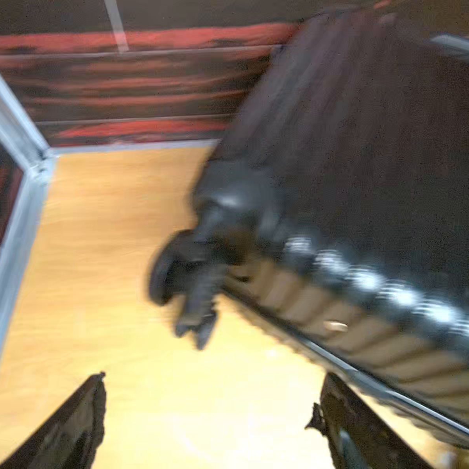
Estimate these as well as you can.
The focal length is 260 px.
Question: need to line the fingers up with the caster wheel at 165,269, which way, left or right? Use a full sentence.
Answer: From the hand's current position, the caster wheel at 165,269 is to the left.

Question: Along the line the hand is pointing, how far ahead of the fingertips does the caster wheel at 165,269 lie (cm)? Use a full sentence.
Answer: Looking down the gripper's axis, the fingertips are behind the caster wheel at 165,269 by 10.5 cm.

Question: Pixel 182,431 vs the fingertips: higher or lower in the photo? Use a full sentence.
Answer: In the photo, pixel 182,431 appears lower than the fingertips.

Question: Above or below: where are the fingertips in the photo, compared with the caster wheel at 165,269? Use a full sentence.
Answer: In the photo, the fingertips are below the caster wheel at 165,269.

